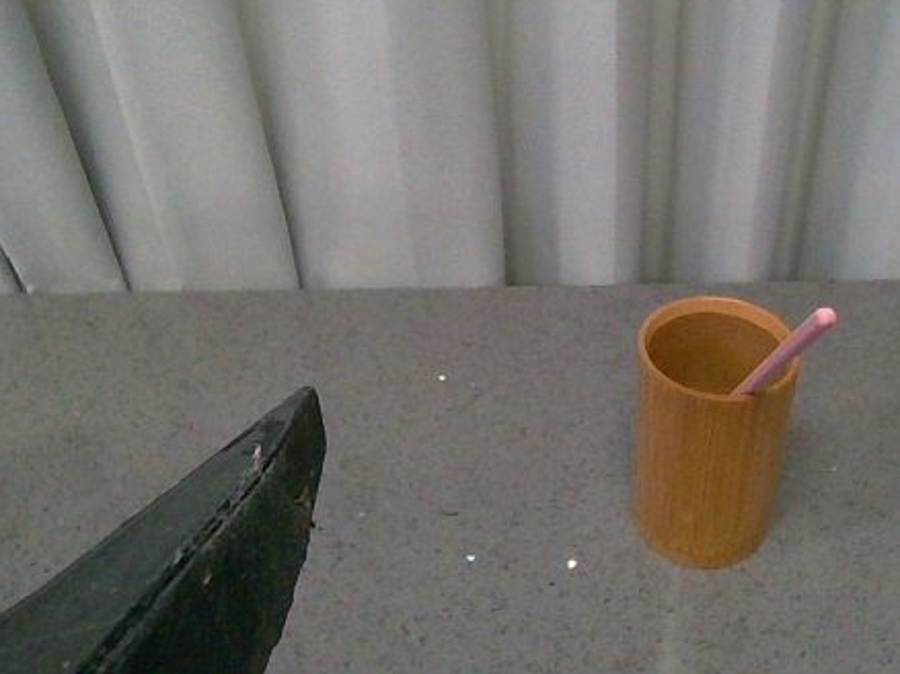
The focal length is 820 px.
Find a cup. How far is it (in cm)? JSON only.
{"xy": [707, 442], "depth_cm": 39.7}
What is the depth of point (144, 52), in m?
0.552
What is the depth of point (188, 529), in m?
0.075
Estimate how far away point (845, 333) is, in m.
0.628
